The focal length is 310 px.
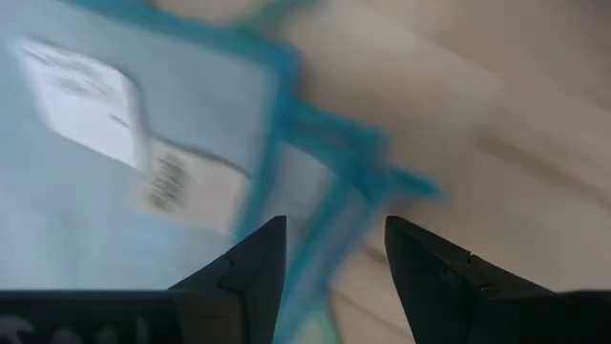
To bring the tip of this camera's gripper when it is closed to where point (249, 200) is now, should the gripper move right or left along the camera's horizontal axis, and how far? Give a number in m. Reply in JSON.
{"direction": "left", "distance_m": 0.034}

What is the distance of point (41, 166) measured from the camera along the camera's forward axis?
0.504 ft

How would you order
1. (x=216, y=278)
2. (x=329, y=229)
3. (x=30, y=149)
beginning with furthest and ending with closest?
(x=30, y=149) > (x=329, y=229) > (x=216, y=278)

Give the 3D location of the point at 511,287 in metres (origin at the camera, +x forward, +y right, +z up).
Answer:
(0.059, 0.040, -0.022)

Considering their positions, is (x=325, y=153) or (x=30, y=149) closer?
(x=325, y=153)

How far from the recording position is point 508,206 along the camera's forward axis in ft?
0.34

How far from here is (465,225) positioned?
10.8cm

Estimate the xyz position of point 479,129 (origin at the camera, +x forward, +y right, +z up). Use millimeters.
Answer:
(99, 56, 14)

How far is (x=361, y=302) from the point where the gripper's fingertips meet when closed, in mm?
40

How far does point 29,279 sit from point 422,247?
222 mm

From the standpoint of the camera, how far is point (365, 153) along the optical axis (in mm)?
111

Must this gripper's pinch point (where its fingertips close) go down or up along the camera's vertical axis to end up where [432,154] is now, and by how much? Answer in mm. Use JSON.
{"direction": "up", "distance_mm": 25}

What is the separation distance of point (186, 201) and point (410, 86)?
0.334ft

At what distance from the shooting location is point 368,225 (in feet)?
0.38

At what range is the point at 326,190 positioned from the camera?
11.8cm

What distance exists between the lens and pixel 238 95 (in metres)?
0.12

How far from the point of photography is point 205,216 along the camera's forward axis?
135 mm

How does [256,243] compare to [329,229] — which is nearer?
[256,243]

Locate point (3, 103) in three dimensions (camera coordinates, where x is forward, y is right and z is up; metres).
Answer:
(0.148, -0.146, 0.034)

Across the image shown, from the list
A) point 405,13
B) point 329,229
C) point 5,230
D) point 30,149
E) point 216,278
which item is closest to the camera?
point 216,278

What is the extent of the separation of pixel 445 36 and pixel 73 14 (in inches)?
5.61

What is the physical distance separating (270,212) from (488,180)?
8.0 centimetres

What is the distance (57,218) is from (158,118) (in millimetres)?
88

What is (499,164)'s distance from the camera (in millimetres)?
100

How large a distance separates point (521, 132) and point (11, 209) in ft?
0.79

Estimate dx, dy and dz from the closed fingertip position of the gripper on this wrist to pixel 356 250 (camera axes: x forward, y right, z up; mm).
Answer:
(12, 9, -11)

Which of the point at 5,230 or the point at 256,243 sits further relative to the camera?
the point at 5,230
